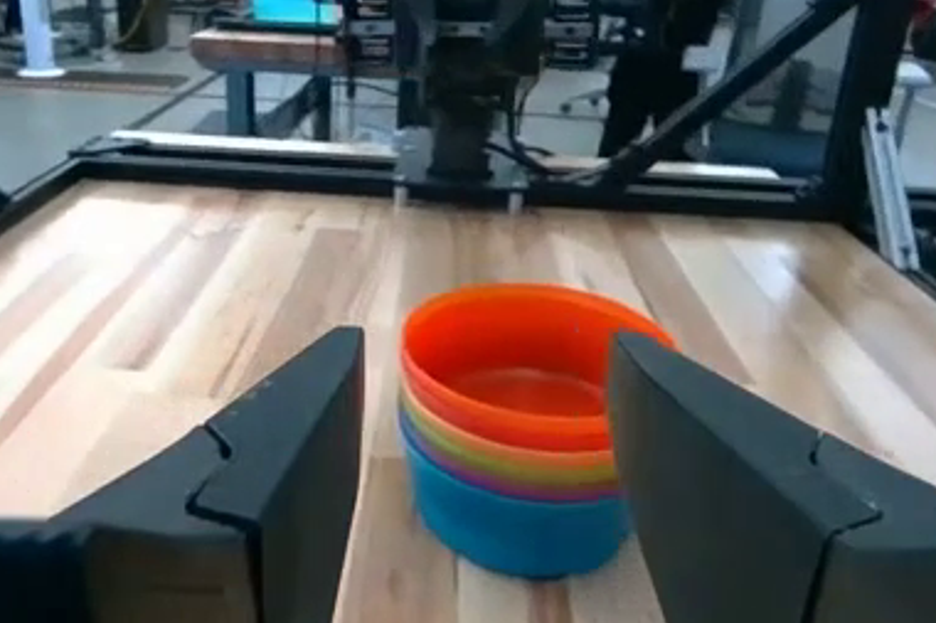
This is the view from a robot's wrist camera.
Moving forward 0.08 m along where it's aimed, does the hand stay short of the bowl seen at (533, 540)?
yep
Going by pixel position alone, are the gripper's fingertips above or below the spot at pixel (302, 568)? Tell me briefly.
In the picture, the gripper's fingertips are above the spot at pixel (302, 568).
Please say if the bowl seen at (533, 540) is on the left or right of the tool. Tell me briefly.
That's right.
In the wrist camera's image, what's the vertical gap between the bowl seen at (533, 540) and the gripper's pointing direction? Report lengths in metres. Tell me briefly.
Moving 0.161 m down aligns it.
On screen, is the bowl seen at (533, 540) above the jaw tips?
Nope.
